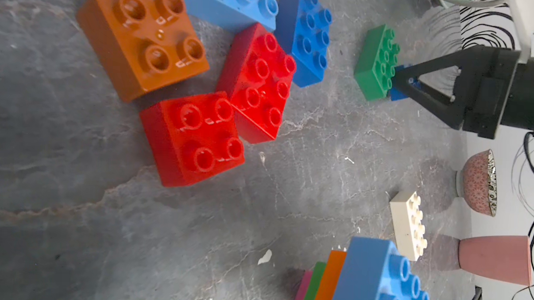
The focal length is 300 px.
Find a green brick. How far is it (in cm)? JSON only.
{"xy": [377, 59], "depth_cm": 26.8}
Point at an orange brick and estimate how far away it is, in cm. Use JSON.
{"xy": [135, 23], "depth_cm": 10.0}
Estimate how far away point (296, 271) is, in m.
0.192
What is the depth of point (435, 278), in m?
0.431
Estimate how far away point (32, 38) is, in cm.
9.6
